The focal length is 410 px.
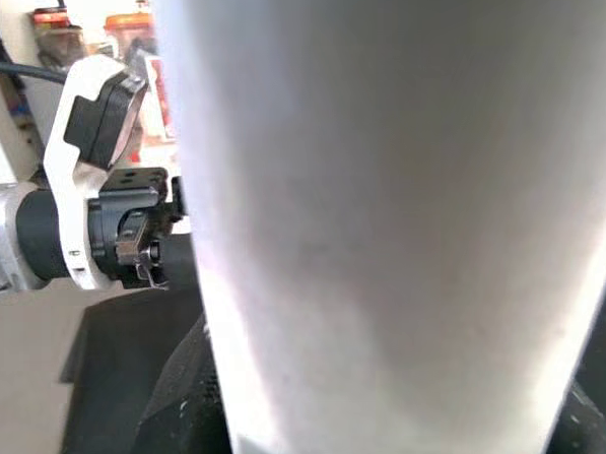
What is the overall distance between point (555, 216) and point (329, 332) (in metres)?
0.030

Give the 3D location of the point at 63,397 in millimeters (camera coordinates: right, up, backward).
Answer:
(-171, -122, -297)

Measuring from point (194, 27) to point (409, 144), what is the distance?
26mm

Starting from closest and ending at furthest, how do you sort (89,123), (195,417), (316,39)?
(316,39), (195,417), (89,123)

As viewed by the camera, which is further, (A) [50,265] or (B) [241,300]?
(A) [50,265]

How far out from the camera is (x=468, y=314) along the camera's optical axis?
0.161 ft

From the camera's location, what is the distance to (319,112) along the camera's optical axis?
4.2 centimetres

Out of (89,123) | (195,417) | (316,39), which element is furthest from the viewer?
(89,123)

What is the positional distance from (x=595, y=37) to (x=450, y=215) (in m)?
0.021

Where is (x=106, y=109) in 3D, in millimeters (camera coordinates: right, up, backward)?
(-93, 56, -196)

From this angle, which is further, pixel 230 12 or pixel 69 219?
pixel 69 219

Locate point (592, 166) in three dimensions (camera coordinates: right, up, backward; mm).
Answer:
(31, 6, -42)

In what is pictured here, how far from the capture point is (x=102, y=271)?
0.733 feet

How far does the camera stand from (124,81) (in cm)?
19.8

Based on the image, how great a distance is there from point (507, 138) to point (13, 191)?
24.8 centimetres

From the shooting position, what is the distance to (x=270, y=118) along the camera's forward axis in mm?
44

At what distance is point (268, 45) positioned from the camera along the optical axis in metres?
0.041

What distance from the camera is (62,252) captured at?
215 mm

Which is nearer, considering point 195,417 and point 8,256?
point 195,417

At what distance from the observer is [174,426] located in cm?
6.3

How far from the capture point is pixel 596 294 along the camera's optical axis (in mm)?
53

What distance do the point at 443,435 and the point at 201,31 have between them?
61 mm
